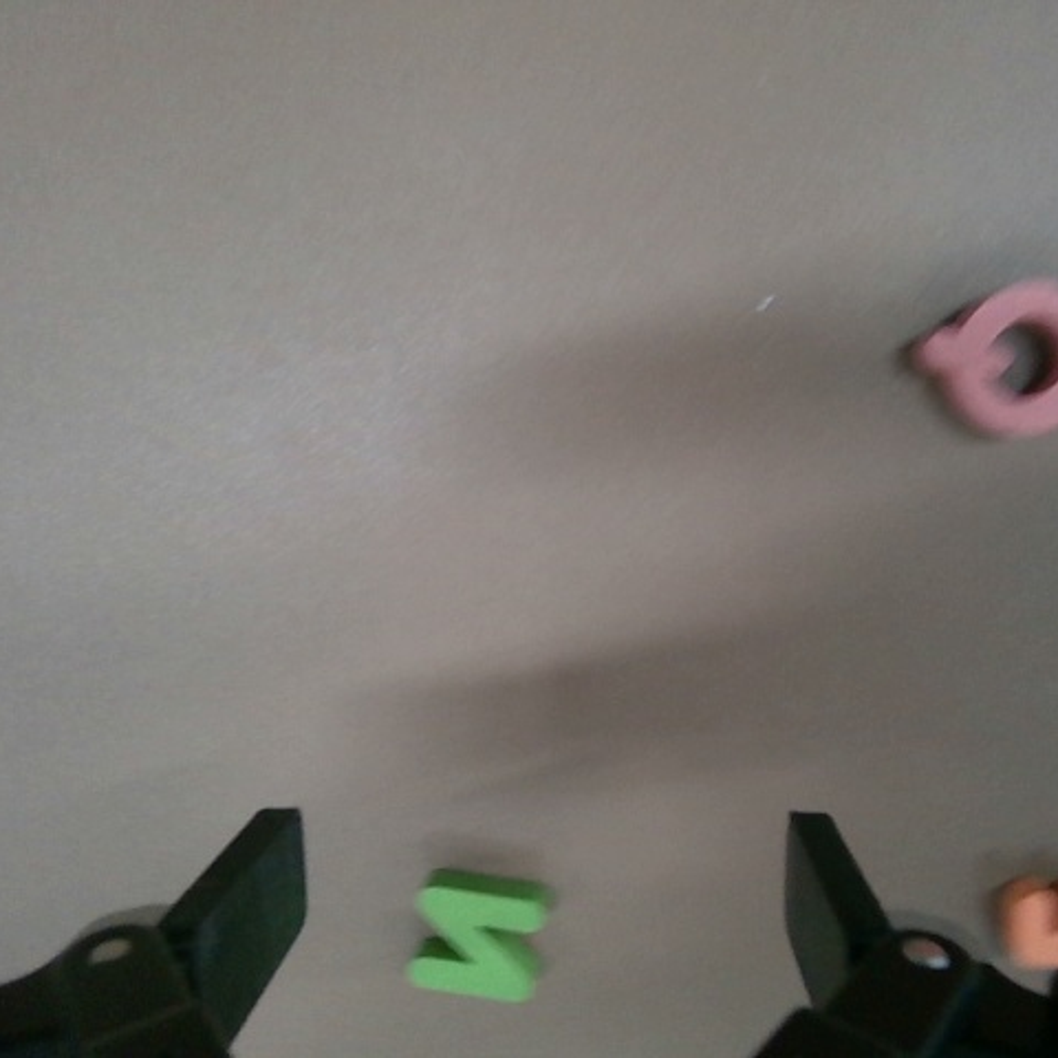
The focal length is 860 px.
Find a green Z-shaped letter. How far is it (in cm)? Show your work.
Location: (481, 915)
Opposite edges: (469, 996), (488, 876)
Span in the image = √((488 − 469)² + (996 − 876)²) = 121 px
Actual span ≈ 3.3 cm
Depth = focal length × actual span / span in the image = 860 × 3.3 / 121 = 23.5 cm
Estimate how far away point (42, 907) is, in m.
0.228
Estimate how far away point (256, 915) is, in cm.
13.1
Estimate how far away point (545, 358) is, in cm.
20.0
